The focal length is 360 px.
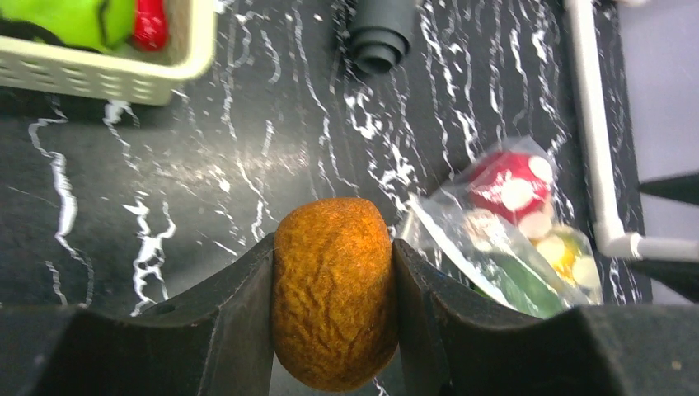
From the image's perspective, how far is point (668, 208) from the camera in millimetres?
594

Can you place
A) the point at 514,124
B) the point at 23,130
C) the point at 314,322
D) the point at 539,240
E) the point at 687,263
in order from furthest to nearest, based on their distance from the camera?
the point at 514,124 > the point at 539,240 > the point at 687,263 > the point at 23,130 > the point at 314,322

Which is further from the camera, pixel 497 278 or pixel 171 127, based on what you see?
pixel 497 278

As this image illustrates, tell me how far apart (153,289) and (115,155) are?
0.089m

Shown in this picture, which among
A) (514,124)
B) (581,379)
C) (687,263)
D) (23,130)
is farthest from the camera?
(514,124)

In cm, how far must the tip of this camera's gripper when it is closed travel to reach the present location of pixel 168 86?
13.5

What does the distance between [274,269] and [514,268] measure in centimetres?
22.1

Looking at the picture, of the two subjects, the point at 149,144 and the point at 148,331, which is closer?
the point at 148,331

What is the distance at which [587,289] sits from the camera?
328 mm

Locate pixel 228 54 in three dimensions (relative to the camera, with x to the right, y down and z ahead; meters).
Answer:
(-0.084, -0.109, 0.261)

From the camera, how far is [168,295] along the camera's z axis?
235 mm

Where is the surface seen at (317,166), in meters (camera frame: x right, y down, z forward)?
(-0.021, -0.029, 0.294)

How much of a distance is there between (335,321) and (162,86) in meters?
0.166

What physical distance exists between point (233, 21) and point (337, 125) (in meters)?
0.112

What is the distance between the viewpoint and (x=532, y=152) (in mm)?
336

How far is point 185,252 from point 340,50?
0.207 meters

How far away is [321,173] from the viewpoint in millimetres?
295

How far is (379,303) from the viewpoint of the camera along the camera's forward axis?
110mm

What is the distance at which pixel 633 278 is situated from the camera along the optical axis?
1.851 ft

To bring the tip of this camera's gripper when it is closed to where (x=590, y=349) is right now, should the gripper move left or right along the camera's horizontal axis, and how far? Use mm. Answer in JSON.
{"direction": "right", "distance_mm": 26}

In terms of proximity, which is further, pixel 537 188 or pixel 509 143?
pixel 509 143

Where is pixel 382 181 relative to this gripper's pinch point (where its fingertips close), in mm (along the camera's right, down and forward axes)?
(39, -36, 176)

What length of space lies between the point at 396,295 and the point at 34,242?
21.1 centimetres

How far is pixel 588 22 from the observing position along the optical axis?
47.2 cm

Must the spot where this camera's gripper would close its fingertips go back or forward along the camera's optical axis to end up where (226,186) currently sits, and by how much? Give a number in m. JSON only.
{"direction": "forward", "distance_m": 0.107}

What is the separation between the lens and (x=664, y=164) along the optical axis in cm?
59.5

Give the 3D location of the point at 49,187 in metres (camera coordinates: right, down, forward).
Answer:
(-0.172, -0.008, 0.206)
